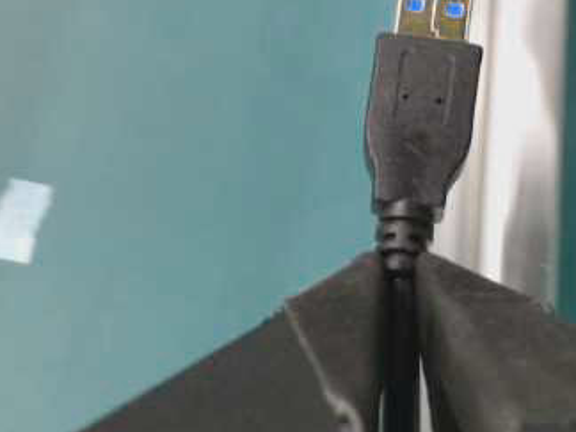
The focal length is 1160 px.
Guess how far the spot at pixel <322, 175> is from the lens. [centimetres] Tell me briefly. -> In camera coordinates, the spot at pixel <322, 175> has a depth of 24.4 cm.
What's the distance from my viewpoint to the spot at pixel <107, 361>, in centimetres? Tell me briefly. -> In this image, the depth of the spot at pixel <107, 361> is roughly 23.4 cm.
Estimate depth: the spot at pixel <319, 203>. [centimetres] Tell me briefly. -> The spot at pixel <319, 203> sits 24.2 cm from the camera.
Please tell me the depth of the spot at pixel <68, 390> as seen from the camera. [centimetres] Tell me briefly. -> Relative to the camera, the spot at pixel <68, 390> sits at a depth of 23.3 cm.
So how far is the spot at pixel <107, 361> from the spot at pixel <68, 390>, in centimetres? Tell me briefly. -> Straight-line distance, the spot at pixel <107, 361> to the spot at pixel <68, 390>: 0.9 cm.
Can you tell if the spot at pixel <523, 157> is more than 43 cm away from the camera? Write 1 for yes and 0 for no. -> 0
